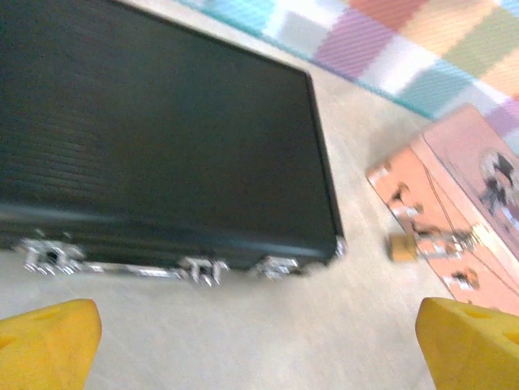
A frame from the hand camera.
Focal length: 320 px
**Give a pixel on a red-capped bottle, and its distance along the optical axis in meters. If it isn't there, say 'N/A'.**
N/A

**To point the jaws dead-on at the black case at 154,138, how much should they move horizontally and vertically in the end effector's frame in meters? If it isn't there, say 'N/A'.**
Left 0.066 meters, up 0.015 meters

